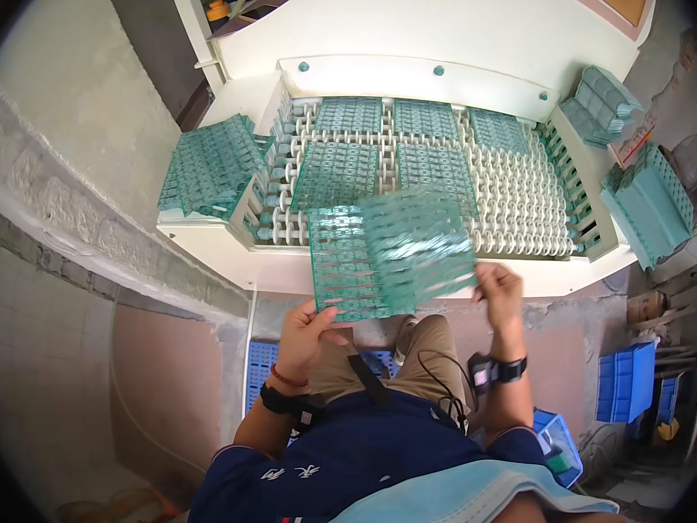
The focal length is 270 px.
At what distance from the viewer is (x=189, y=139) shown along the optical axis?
39.5 cm

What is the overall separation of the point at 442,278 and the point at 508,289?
0.098 metres

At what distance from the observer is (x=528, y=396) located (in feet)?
1.048

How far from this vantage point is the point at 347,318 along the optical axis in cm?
37.9

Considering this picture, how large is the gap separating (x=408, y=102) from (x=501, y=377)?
0.616 meters

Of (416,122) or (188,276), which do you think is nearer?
(416,122)

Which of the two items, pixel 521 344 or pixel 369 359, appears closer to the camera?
pixel 521 344

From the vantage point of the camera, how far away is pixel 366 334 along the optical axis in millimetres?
1280

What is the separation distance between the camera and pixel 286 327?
0.357 metres

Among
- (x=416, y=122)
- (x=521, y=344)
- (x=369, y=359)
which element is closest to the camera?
(x=521, y=344)

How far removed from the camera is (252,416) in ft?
1.171

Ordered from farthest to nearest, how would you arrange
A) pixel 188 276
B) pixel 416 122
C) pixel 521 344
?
pixel 188 276 → pixel 416 122 → pixel 521 344

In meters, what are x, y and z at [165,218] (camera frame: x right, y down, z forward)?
(-0.304, -0.068, 0.364)

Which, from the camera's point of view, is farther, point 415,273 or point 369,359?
point 369,359

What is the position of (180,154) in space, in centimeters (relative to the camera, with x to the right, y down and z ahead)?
(-30.1, -18.8, 38.1)

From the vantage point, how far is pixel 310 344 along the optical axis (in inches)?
13.81

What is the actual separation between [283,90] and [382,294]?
1.681 feet

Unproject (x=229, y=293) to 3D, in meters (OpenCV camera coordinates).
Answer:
(-0.537, 0.150, 1.124)

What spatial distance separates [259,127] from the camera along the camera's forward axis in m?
0.427

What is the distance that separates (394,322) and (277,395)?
99.3 cm

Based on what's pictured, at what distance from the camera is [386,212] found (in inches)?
15.22

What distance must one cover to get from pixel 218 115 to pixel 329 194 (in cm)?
29.9

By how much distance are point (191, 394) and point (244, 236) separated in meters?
1.276
